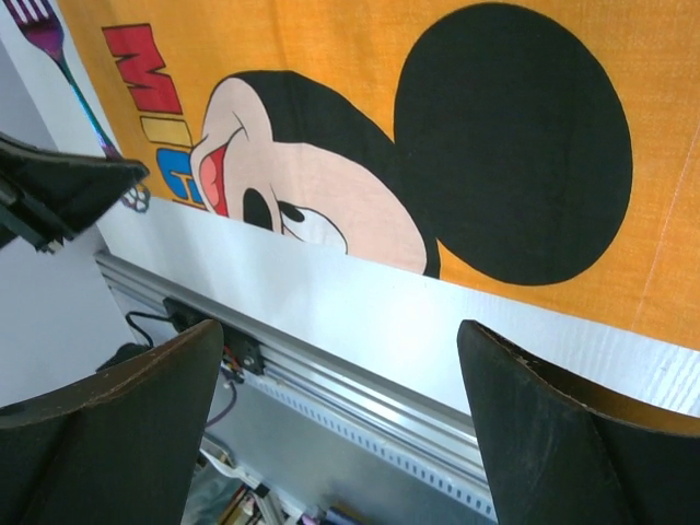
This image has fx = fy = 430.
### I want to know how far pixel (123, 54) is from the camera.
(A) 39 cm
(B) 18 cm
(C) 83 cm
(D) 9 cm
(A) 39 cm

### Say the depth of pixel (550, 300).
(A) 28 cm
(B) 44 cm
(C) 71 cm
(A) 28 cm

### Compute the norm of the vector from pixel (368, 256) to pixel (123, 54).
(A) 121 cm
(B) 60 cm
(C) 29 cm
(C) 29 cm

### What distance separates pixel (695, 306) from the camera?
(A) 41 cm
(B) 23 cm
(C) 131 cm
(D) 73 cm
(B) 23 cm

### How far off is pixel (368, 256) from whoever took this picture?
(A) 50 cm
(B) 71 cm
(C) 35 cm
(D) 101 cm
(C) 35 cm

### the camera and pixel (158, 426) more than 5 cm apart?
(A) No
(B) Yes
(B) Yes

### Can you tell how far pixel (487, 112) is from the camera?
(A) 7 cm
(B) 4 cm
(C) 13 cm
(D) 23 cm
(D) 23 cm

